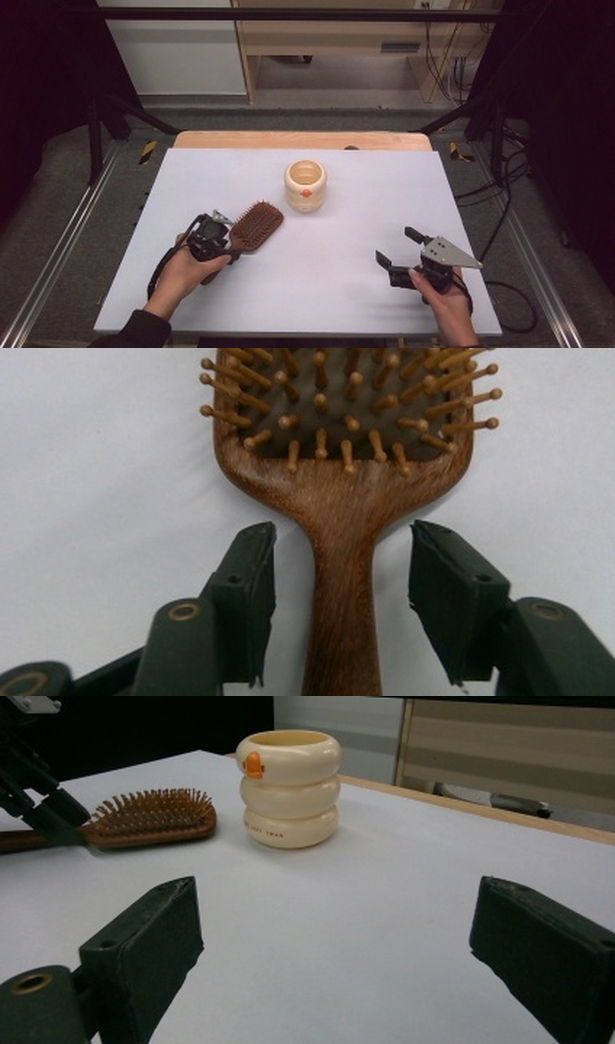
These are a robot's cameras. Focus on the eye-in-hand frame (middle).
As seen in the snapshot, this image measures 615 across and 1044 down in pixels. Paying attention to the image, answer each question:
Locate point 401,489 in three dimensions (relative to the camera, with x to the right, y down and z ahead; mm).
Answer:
(25, -9, 96)

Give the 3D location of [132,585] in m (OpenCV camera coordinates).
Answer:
(-0.058, 0.021, 0.117)

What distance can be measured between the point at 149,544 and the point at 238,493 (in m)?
0.034

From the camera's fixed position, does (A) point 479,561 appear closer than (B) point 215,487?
Yes

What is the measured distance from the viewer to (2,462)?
125 millimetres

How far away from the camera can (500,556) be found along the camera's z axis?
0.121 metres

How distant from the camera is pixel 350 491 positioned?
9.5 cm

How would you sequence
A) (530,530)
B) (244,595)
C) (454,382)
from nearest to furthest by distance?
(244,595)
(454,382)
(530,530)

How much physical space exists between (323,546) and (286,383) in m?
0.043

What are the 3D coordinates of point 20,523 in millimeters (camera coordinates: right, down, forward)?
(-98, 1, 121)

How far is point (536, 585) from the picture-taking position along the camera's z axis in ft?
0.390

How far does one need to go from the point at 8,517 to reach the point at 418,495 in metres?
0.134

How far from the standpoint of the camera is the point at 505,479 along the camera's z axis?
4.96 inches

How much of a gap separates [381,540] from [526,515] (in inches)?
2.04

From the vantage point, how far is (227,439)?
3.90 inches

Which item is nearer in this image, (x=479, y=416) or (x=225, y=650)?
(x=225, y=650)

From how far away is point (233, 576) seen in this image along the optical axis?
72 millimetres

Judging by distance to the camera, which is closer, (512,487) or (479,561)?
(479,561)

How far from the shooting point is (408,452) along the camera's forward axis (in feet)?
0.317

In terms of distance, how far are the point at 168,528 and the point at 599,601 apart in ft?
0.481

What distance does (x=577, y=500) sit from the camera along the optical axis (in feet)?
0.410

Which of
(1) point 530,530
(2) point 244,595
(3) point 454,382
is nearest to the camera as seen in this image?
(2) point 244,595

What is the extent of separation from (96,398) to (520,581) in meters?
0.162
